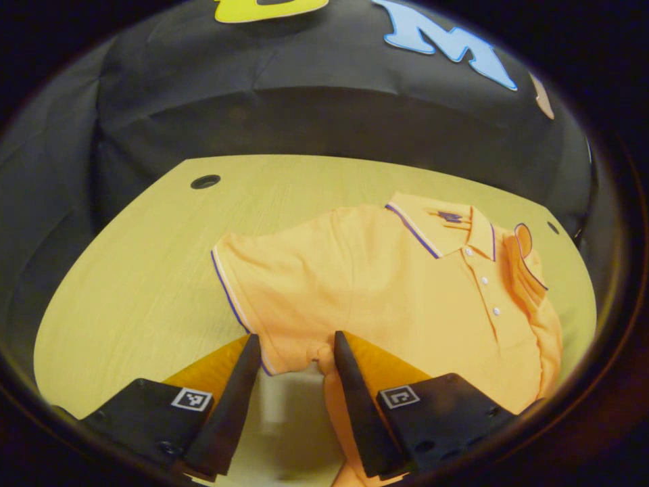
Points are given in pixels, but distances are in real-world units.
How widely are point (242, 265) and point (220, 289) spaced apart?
0.032 metres

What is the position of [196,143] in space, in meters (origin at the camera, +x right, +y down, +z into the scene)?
(-0.313, -0.295, 0.424)

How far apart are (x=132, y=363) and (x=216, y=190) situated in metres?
0.295

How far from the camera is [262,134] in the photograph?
417 millimetres

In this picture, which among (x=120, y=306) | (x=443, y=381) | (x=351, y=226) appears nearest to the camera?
(x=443, y=381)

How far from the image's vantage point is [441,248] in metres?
0.235

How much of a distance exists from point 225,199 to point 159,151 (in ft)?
1.353

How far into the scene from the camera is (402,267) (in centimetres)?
20.7

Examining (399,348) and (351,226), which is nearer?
(399,348)

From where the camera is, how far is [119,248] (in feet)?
0.620

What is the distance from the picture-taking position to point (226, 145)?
0.433 meters

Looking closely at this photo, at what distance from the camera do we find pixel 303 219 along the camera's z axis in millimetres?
251

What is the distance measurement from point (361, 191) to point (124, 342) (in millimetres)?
362

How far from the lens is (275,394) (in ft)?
0.360

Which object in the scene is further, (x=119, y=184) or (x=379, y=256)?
(x=119, y=184)

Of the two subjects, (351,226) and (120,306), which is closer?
(120,306)

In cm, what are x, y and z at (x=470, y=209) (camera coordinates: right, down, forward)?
(25.0, -6.5, 30.1)

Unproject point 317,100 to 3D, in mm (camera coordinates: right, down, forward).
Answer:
(-1, -337, 358)

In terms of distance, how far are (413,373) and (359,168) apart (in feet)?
1.271

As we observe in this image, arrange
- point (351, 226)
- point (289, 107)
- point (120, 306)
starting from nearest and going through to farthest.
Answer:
1. point (120, 306)
2. point (351, 226)
3. point (289, 107)

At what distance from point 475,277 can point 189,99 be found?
668 mm

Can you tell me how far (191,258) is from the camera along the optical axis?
0.190 m

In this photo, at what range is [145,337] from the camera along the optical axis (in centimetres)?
11.6
